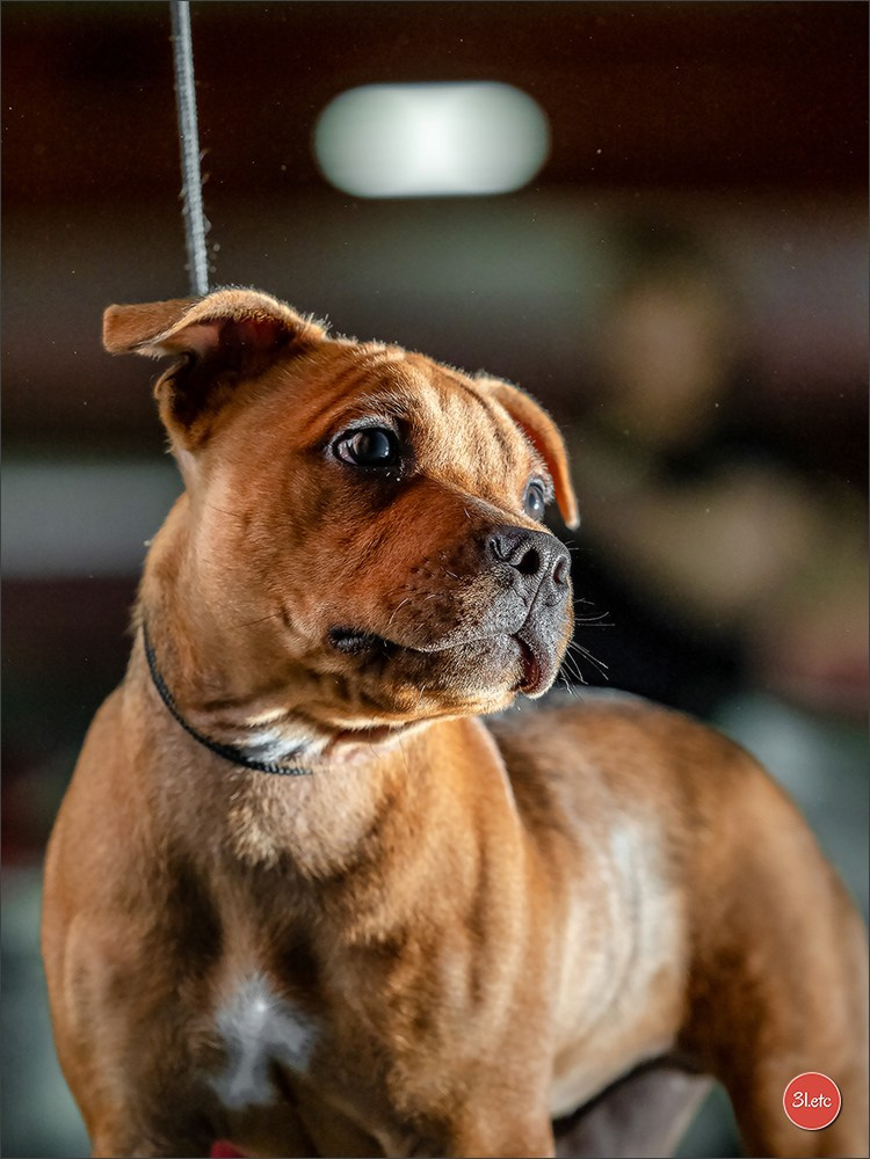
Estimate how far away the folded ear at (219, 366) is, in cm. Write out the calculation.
Edges: (168, 434), (319, 322)
Real span ≈ 7.8 cm
Span in the image = √((319 - 168)² + (434 - 322)²) = 188 px
Focal length ≈ 8740 px
Depth = focal length · real span / span in the image = 8740 · 7.8 / 188 = 362.6 cm
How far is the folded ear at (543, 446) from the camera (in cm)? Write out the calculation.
Edges: (480, 375), (576, 528)
Real span ≈ 7.6 cm
Span in the image = √((576 - 480)² + (528 - 375)²) = 181 px
Depth = focal length · real span / span in the image = 8740 · 7.6 / 181 = 367.0 cm
